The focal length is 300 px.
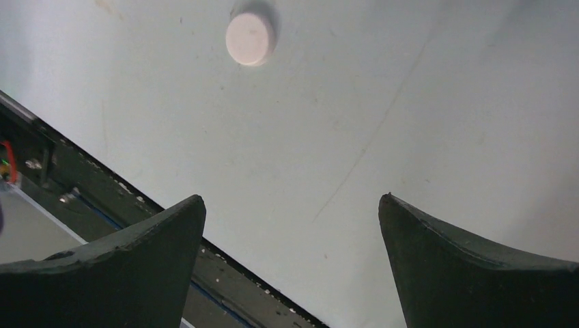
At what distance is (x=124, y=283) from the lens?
0.080 m

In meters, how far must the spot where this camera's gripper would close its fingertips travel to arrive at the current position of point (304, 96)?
0.114

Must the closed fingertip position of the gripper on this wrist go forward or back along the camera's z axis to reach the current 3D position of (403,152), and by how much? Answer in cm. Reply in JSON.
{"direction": "forward", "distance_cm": 7.5}

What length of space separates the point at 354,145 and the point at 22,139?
398 mm

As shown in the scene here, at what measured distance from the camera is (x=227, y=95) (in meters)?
0.258

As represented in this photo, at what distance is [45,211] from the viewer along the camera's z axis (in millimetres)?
396

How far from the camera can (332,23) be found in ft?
0.698

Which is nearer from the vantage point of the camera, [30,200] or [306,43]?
[306,43]

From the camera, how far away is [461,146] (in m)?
0.210

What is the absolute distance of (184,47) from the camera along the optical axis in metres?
0.257

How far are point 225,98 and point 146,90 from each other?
0.088 meters

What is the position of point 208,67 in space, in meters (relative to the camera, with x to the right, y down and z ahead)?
(-0.073, -0.085, 0.255)

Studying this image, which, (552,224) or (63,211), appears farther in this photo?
(63,211)

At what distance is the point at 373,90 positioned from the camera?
8.58 inches

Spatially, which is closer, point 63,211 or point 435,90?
point 435,90

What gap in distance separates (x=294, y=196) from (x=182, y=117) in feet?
0.429

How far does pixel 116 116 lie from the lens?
1.007 ft

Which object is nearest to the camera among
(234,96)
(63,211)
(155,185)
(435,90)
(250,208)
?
(435,90)

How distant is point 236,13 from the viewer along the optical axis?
23.4 centimetres

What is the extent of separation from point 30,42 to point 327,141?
339 mm

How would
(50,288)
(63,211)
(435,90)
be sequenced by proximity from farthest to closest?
(63,211), (435,90), (50,288)

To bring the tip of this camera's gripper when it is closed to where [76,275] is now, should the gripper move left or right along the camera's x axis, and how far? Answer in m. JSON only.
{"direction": "left", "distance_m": 0.046}

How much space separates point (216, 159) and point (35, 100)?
0.800 ft

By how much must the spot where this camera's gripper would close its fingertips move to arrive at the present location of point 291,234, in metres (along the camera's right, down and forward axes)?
(0.001, 0.049, 0.132)

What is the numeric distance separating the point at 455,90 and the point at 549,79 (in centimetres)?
5.3

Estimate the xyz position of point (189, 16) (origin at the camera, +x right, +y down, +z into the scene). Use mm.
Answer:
(-87, -125, 247)

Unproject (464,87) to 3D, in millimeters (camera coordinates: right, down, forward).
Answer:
(118, -52, 199)
